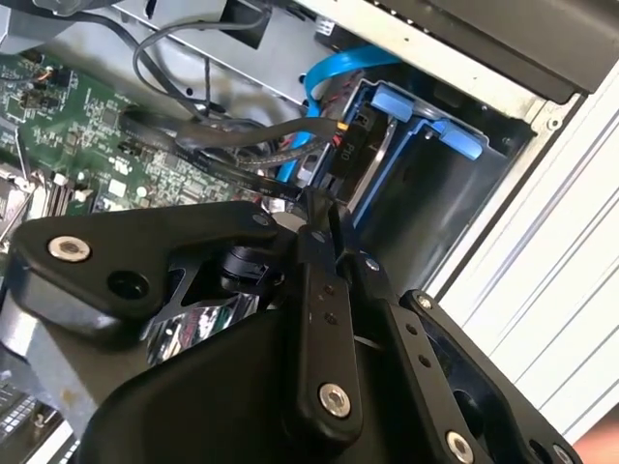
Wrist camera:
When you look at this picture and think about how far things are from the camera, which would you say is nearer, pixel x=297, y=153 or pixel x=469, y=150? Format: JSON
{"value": "pixel x=469, y=150"}
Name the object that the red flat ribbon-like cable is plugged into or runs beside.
The flat cable is blue, not red; it runs beside the drive bay.
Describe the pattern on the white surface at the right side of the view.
Parallel straight lines or ridges
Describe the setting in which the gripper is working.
Inside an open computer case
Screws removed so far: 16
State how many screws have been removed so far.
16 screws have been removed so far.
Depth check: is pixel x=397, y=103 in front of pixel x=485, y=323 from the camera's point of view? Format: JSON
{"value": true}
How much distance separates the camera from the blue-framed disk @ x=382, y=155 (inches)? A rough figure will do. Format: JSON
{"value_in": 7}
